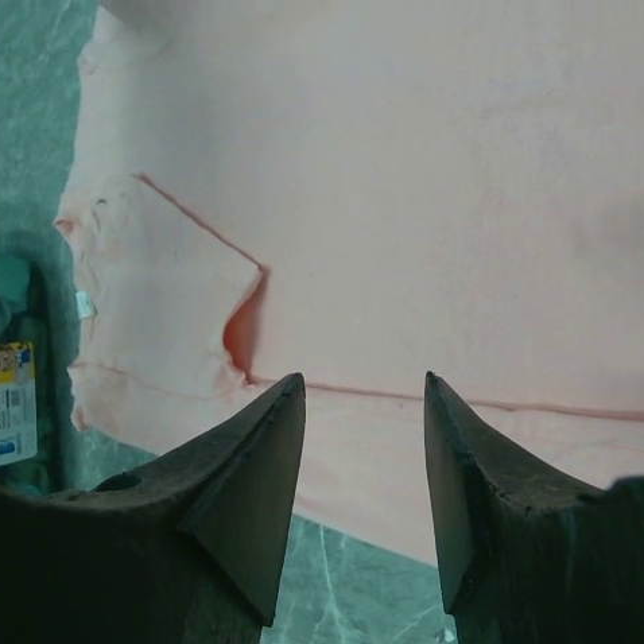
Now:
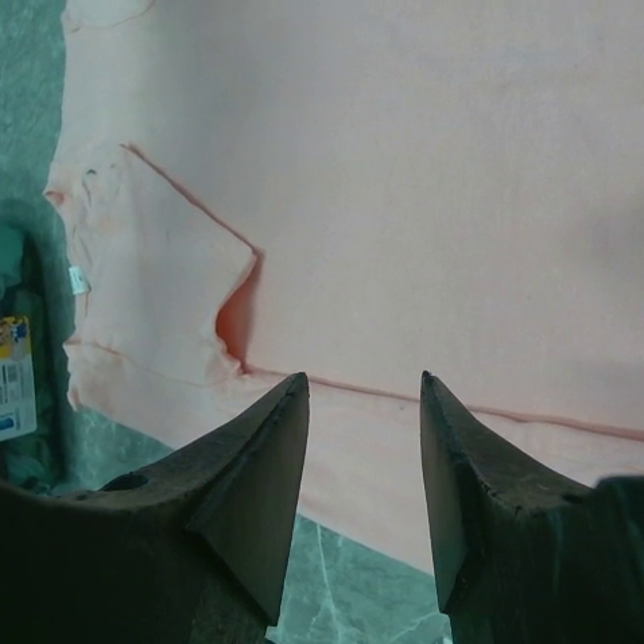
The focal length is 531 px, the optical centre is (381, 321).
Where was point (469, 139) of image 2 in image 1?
[458, 158]
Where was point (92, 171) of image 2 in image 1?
[102, 201]
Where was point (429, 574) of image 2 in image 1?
[430, 566]
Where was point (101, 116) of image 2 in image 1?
[113, 149]
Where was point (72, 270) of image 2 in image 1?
[78, 295]
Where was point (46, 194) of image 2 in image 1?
[55, 224]
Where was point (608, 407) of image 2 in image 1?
[590, 391]
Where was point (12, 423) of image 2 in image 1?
[13, 448]
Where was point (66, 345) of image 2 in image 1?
[70, 368]
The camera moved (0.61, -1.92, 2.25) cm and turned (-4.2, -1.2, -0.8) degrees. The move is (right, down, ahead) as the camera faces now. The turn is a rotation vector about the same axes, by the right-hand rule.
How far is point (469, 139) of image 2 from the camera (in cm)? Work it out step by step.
Same point in image 1: (458, 158)
Lens distortion: small
Corrected for the turn = (458, 158) rotated by (4.2, 1.2, 0.8) degrees = (474, 115)
Shift in y = 115 − 139 = -24 px
Pixels from centre = 115 − 321 = -206 px
Depth = (focal length × move down − pixels from centre × move ahead) ÷ shift = (531 × (-1.92) − (-206) × 2.25) ÷ (-24) = (-1019.52 − (-463.5)) ÷ (-24) = -556.02 ÷ (-24) = 23.2 cm
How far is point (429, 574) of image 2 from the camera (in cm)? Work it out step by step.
Same point in image 1: (430, 566)
Lens distortion: small
Corrected for the turn = (430, 566) rotated by (4.2, 1.2, 0.8) degrees = (437, 521)
Shift in y = 521 − 574 = -53 px
Pixels from centre = 521 − 321 = 200 px
Depth = (focal length × move down − pixels from centre × move ahead) ÷ shift = (531 × (-1.92) − 200 × 2.25) ÷ (-53) = (-1019.52 − 450) ÷ (-53) = -1469.52 ÷ (-53) = 27.7 cm
